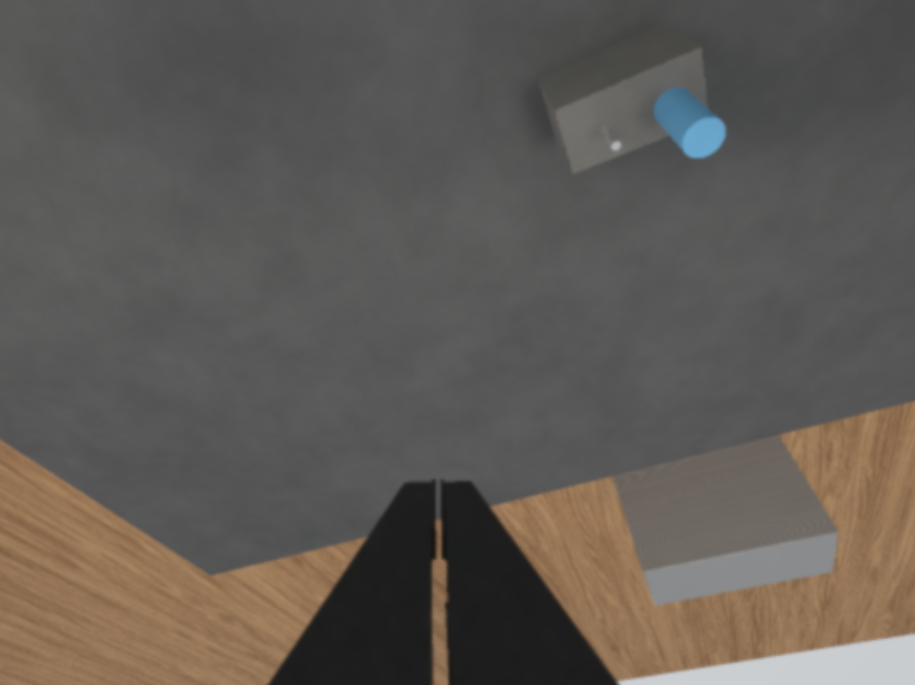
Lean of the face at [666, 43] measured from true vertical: 0°
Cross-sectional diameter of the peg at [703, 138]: 2.0 cm
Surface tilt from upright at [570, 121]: 90°
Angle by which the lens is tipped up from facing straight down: 43°
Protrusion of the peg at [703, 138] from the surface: 4.2 cm
